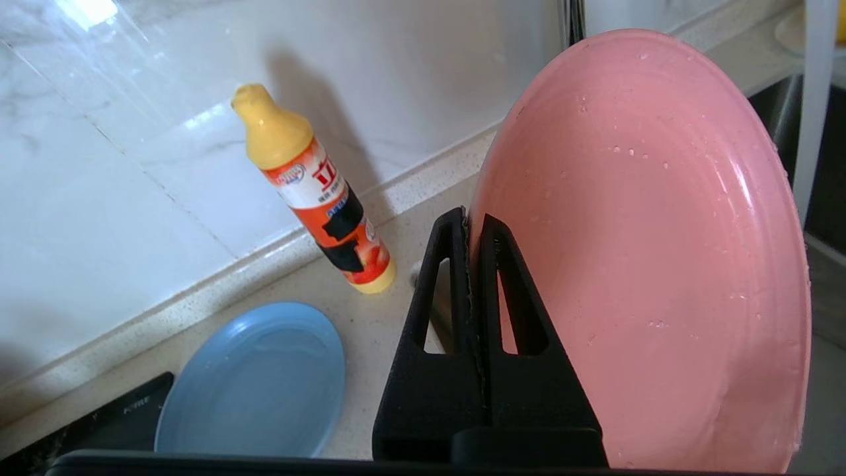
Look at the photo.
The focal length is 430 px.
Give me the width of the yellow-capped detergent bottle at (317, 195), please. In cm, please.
5.7 cm
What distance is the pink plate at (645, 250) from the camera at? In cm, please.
19.7 cm
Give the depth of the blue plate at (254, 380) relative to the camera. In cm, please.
45.9 cm
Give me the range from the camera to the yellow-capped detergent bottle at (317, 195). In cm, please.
40.2 cm
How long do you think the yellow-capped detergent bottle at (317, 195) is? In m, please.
0.245 m
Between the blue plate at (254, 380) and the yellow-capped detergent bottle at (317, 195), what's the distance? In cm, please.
21.5 cm
